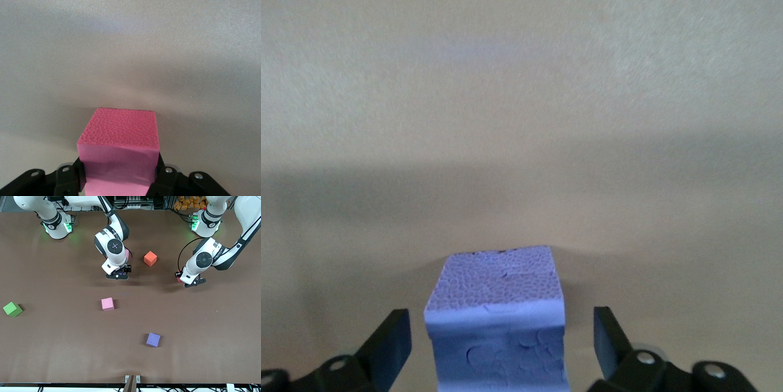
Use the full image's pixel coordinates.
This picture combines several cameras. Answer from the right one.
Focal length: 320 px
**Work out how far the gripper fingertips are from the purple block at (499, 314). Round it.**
0.04 meters.

